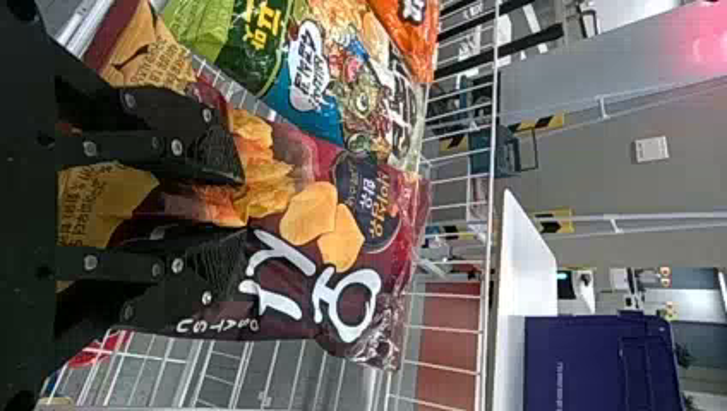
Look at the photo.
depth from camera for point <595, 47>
6.9 ft
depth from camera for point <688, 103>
5.8 ft
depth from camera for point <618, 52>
6.6 ft
